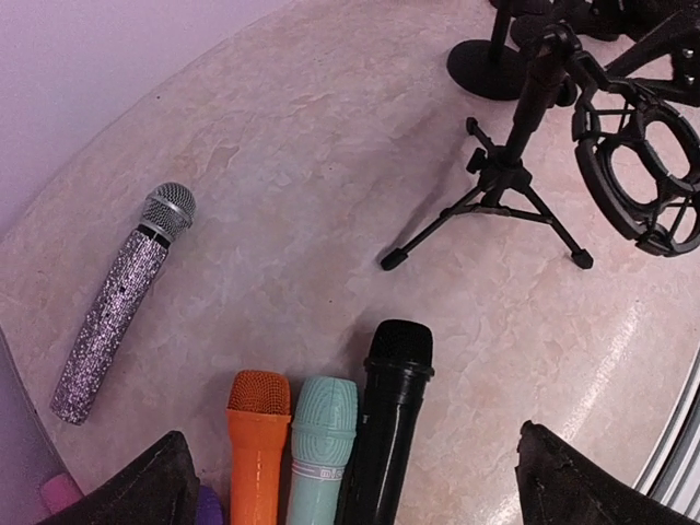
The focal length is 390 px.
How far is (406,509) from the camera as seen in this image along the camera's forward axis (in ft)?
0.805

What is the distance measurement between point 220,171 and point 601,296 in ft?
1.283

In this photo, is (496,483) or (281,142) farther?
(281,142)

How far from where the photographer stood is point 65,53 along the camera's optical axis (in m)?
0.312

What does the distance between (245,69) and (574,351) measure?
48.8 centimetres

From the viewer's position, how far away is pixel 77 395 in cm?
26.2

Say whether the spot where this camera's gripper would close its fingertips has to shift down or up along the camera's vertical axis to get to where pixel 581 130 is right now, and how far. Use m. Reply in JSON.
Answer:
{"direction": "up", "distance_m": 0.113}

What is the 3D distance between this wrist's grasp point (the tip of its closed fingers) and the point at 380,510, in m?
0.170

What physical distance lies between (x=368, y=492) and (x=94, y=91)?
1.698 ft

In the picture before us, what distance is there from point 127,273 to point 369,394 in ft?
0.725

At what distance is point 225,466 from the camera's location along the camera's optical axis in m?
0.264

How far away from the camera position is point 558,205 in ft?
1.117

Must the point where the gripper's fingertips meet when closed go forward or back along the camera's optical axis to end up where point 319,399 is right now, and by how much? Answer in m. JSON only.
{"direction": "forward", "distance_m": 0.149}

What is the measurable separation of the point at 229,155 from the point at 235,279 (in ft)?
0.469

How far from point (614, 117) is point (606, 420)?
1.194ft

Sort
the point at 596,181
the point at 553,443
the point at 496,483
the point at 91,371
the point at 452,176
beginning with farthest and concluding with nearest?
the point at 452,176 → the point at 91,371 → the point at 496,483 → the point at 596,181 → the point at 553,443

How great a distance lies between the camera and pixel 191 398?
0.940 feet

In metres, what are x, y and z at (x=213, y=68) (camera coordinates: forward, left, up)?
(0.452, 0.184, 0.261)

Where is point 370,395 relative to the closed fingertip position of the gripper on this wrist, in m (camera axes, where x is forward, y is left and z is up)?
(0.154, -0.012, -0.037)

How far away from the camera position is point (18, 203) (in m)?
0.373

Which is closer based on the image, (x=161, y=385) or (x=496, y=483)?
(x=496, y=483)

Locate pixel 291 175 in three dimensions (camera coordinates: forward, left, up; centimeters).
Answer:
(36.9, 5.8, 8.5)

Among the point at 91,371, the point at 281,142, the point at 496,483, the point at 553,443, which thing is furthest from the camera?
the point at 281,142

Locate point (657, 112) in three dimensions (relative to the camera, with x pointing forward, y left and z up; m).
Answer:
(0.138, -0.152, 0.075)

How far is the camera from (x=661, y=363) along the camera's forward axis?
269 millimetres

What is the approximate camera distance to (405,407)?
24.1 cm

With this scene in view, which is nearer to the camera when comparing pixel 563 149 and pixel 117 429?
pixel 117 429
